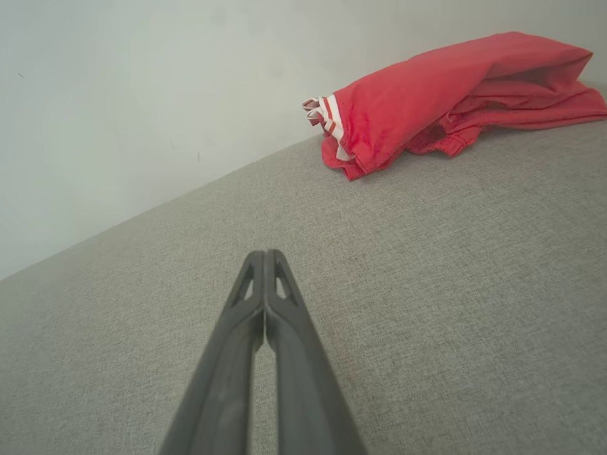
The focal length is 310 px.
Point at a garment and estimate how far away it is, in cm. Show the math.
Position in the image: (459, 95)
Edges: (324, 131), (583, 68)
Size in pixels = sqrt((583 - 324)**2 + (131 - 68)**2) = 267 px
Physical size ~ 20.4 cm
Depth = focal length * physical size / size in pixels = 310 * 20.4 / 267 = 23.7 cm
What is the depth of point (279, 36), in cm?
50.3
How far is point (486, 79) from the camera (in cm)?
24.0
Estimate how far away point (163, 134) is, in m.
0.569
